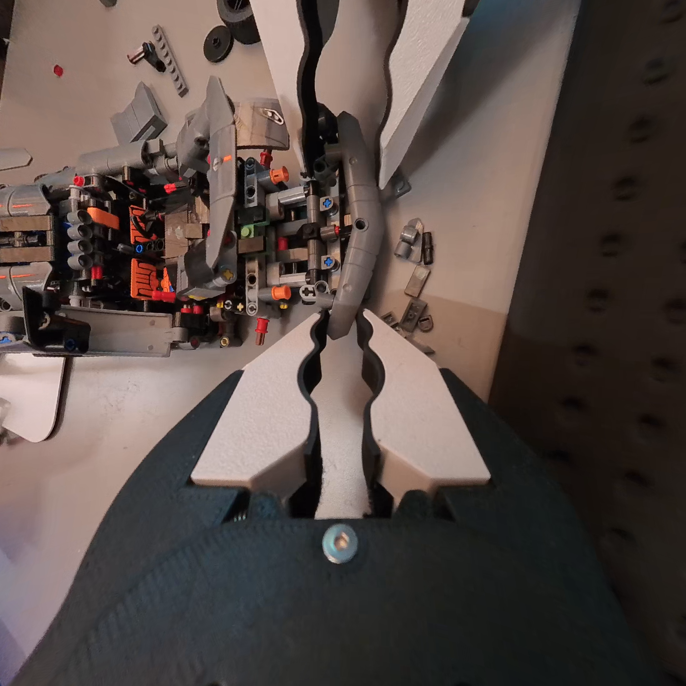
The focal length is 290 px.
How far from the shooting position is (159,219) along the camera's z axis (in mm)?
168

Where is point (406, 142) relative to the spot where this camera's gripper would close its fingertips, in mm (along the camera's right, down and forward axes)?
(28, -74, -23)

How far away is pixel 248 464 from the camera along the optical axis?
2.59 inches

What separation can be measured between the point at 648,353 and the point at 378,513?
5.48 inches

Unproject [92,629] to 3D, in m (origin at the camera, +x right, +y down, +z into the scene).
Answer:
(-0.035, 0.040, 0.040)

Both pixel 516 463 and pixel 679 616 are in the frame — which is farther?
pixel 679 616

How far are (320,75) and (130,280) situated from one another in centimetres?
17.4

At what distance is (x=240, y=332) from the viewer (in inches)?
7.54

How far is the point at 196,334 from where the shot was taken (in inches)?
6.64

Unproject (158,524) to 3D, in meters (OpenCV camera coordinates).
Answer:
(-0.035, 0.035, 0.055)

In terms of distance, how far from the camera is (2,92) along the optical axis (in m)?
0.29

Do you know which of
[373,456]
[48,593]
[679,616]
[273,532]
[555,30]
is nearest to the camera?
[273,532]

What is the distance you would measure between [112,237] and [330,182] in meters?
0.13

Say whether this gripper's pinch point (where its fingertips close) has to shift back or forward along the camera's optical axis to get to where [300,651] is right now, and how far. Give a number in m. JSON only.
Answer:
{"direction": "back", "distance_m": 0.113}

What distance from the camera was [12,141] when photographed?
28.7 centimetres

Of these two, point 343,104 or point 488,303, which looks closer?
point 488,303

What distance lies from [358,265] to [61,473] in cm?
31.3

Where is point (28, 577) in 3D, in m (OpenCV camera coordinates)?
(-0.285, 0.212, 0.260)

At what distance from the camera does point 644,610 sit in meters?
0.10

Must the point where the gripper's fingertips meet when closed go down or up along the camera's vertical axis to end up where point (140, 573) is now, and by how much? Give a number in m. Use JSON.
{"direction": "down", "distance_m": 0.055}

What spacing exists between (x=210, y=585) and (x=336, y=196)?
0.16 metres

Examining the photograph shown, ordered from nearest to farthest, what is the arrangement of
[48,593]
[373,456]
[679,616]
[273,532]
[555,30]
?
[273,532], [373,456], [679,616], [555,30], [48,593]

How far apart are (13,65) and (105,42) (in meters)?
0.14

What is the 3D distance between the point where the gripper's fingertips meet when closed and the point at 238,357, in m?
0.09

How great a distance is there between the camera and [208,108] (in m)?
0.12

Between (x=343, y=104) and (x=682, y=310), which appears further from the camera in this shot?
(x=343, y=104)

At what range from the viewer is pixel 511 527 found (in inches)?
2.15
